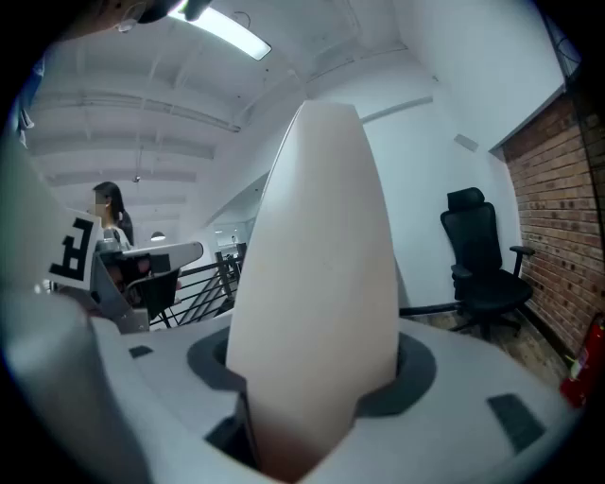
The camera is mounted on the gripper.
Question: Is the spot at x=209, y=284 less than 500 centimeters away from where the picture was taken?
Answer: Yep

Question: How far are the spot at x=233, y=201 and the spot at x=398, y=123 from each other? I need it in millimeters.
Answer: The spot at x=398, y=123 lies at a distance from the spot at x=233, y=201 of about 3029 millimeters.

